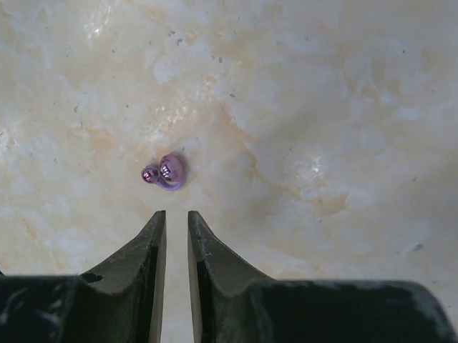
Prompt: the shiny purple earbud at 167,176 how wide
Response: ~2.4 cm

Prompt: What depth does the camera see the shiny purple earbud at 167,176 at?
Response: ~20.3 cm

